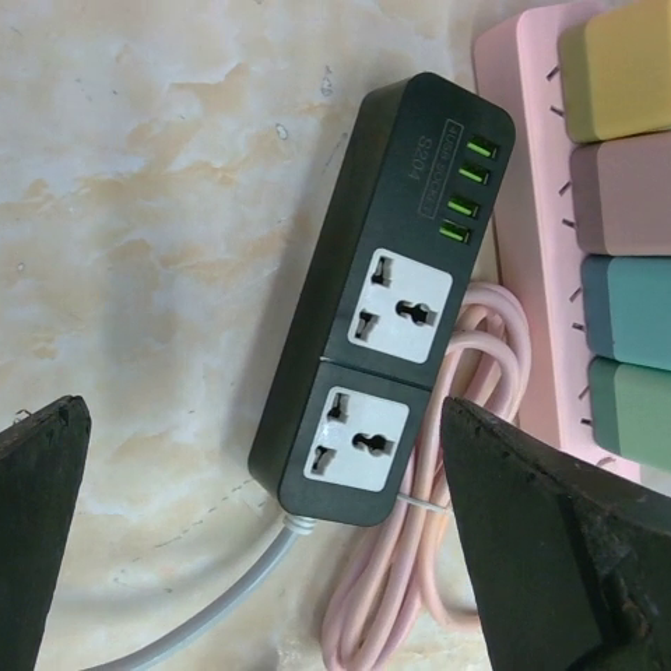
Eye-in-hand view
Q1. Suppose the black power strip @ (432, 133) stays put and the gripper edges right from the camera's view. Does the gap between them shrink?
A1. yes

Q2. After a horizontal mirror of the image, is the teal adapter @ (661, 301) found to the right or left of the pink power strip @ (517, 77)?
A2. left

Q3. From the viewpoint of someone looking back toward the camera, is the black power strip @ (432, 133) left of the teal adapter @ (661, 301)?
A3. no

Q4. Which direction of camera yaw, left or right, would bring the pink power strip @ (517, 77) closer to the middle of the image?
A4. right

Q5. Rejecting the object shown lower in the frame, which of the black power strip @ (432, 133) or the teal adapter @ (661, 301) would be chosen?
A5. the black power strip

